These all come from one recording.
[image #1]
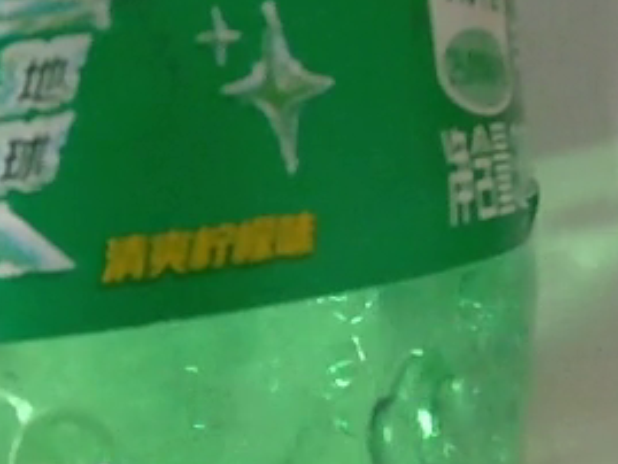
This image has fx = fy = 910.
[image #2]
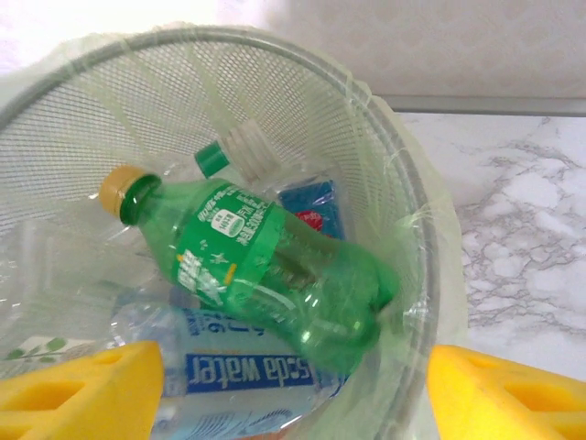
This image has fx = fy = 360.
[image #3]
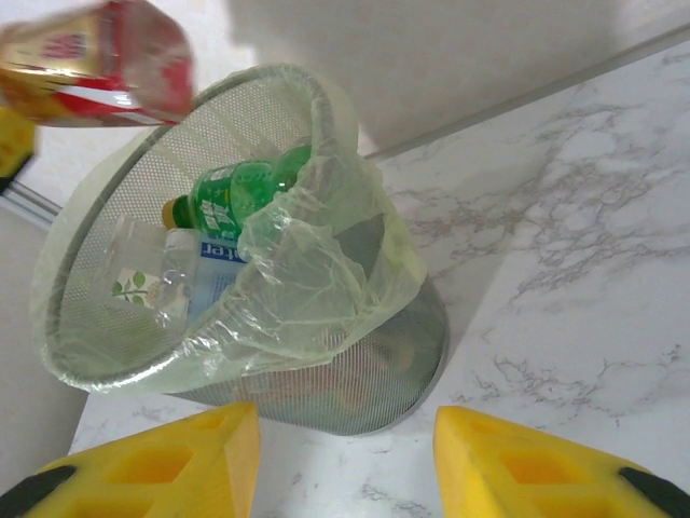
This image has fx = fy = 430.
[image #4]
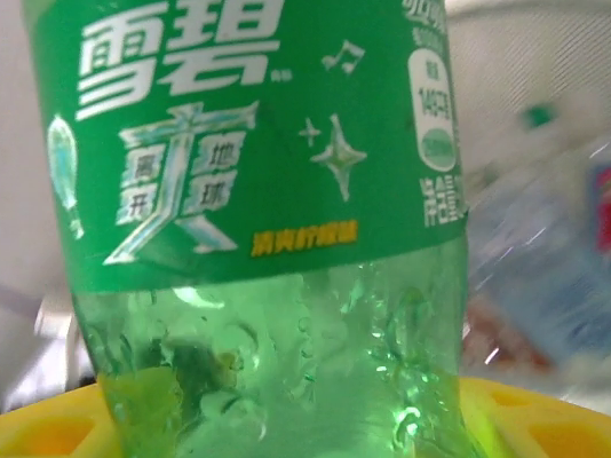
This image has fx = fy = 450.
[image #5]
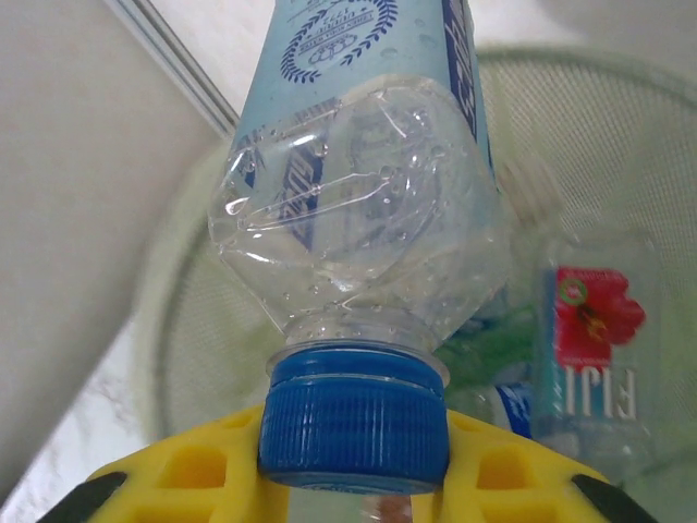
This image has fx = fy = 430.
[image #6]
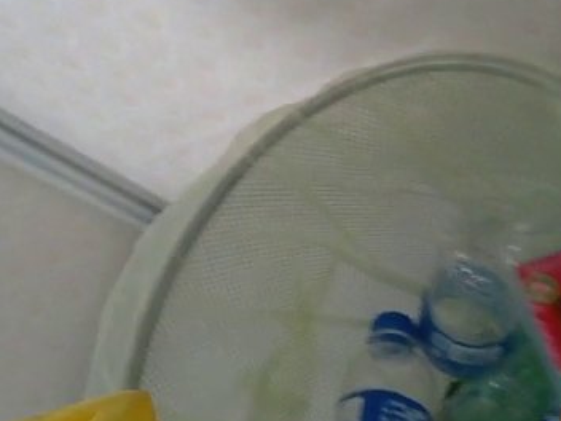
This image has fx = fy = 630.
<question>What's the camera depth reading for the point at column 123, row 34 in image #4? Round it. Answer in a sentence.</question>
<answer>The z-distance from the camera to the point at column 123, row 34 in image #4 is 6 centimeters.</answer>
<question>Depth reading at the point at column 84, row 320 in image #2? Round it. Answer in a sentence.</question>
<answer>The range from the camera to the point at column 84, row 320 in image #2 is 17 centimeters.</answer>
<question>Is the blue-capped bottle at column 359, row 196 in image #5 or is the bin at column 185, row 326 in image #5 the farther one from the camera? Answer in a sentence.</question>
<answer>Of the blue-capped bottle at column 359, row 196 in image #5 and the bin at column 185, row 326 in image #5, the one sitting further away is the bin.</answer>
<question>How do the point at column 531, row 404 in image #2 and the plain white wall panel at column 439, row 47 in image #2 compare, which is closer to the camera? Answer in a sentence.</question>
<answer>Of the plain white wall panel at column 439, row 47 in image #2 and the point at column 531, row 404 in image #2, the one nearer the lens is the point at column 531, row 404 in image #2.</answer>
